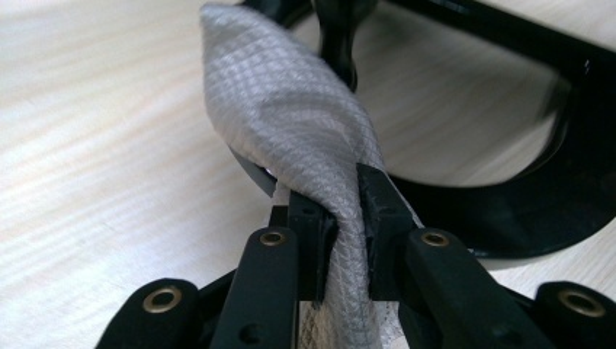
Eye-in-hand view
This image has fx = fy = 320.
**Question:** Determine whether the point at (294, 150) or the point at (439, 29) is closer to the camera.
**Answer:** point at (294, 150)

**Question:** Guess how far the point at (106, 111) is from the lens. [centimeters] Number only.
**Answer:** 18.3

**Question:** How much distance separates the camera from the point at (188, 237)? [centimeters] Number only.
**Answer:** 14.5

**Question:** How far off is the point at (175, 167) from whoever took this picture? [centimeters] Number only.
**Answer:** 16.5

